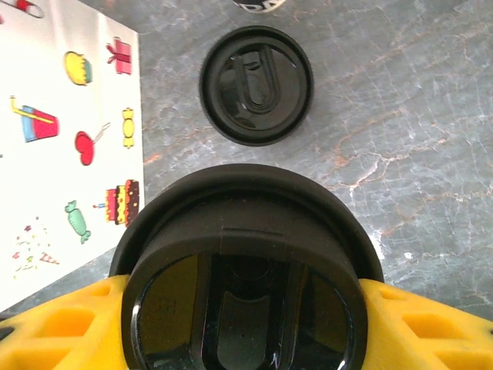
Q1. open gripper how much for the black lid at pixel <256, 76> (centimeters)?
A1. ~8.6 cm.

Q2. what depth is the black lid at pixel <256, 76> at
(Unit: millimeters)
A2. ~218 mm.

